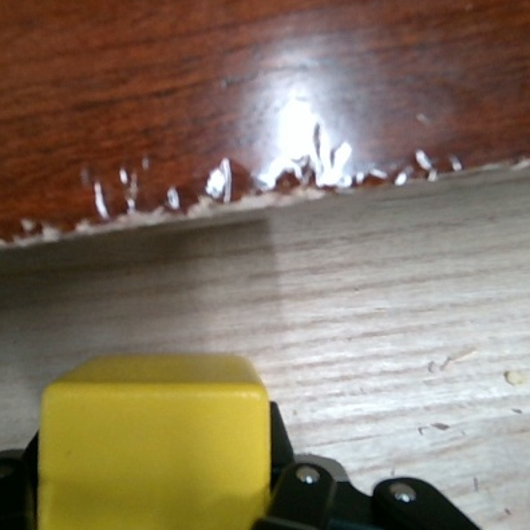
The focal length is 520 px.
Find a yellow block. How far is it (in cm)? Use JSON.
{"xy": [155, 442], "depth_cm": 10.9}
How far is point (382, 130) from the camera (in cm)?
8.4
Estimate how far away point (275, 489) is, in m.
0.116
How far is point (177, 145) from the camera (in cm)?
8.3
